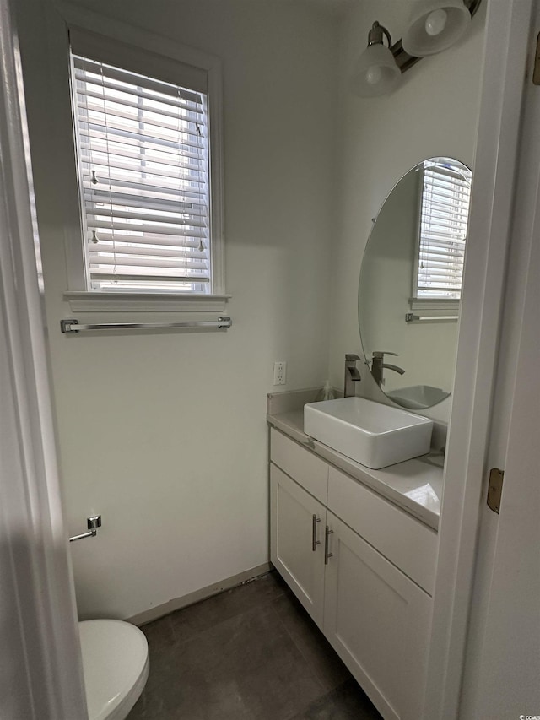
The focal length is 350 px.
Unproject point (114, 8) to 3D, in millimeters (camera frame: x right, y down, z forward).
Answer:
(-548, -1239, 1224)

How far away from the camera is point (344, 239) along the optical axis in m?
1.76

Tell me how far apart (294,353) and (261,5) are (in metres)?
1.51

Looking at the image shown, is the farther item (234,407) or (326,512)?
(234,407)

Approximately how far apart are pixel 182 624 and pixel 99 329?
55.1 inches

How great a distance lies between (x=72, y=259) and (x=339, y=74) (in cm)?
153

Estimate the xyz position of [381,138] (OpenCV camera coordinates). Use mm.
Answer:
(491, -975, 1526)

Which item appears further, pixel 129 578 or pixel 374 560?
pixel 129 578

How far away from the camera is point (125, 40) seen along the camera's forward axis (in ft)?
4.11

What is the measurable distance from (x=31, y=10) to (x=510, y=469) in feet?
6.03

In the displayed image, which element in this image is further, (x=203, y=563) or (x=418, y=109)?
(x=203, y=563)

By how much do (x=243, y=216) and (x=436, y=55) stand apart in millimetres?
910

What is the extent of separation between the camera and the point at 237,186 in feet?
5.06

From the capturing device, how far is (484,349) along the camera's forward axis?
0.64 m

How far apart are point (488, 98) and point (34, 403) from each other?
0.88m

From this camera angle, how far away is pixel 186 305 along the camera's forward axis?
4.84 ft

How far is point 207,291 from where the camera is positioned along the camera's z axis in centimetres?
156

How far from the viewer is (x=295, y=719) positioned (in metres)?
1.24

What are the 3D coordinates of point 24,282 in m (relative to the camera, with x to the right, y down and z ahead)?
(-0.29, -0.09, 0.41)

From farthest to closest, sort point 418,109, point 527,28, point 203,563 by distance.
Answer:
point 203,563 → point 418,109 → point 527,28

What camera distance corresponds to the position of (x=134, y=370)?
144 centimetres

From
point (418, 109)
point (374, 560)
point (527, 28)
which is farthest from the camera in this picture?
point (418, 109)

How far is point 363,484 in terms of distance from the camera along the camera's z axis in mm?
1185
